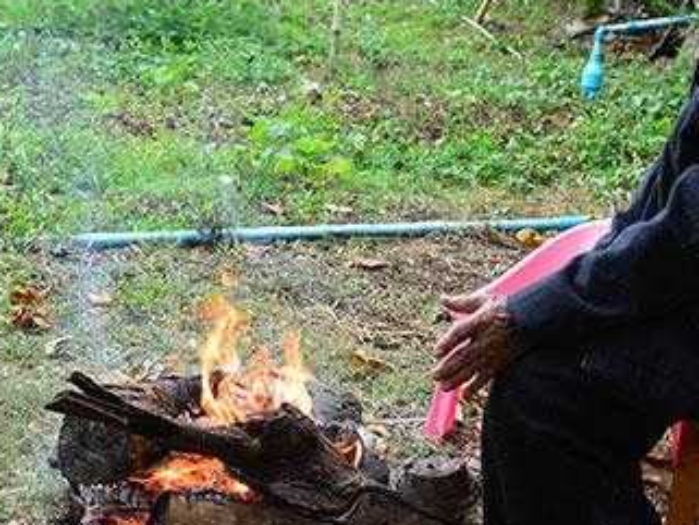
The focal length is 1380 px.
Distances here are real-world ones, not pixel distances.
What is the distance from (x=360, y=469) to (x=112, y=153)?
3507 mm

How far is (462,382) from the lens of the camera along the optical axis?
8.72 feet

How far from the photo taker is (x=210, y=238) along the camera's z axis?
547cm

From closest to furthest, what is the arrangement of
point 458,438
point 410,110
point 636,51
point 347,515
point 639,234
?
point 639,234, point 347,515, point 458,438, point 410,110, point 636,51

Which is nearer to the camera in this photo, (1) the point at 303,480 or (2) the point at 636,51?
(1) the point at 303,480

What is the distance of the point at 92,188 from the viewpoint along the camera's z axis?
6101 millimetres

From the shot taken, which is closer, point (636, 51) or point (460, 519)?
point (460, 519)

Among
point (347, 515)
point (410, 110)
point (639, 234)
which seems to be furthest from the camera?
point (410, 110)

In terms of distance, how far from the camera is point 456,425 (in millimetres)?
4065

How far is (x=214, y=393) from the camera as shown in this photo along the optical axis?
3447 millimetres

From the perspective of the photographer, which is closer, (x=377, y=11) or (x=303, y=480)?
(x=303, y=480)

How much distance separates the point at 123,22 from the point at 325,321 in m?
4.58

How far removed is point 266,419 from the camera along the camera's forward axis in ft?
9.94

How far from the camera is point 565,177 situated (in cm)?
654

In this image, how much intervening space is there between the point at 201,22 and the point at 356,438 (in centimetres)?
598

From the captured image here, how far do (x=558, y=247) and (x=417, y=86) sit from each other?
4.81m

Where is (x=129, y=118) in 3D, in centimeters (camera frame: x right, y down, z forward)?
(-113, -74, 714)

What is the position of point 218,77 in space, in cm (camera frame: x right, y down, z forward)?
(-75, -107, 802)

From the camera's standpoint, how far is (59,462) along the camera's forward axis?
3.37 metres

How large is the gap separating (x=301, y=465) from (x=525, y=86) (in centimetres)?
524

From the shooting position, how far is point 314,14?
979cm

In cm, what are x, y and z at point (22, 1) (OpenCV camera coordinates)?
(-212, -170, 908)

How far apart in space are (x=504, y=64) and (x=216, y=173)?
2.98m
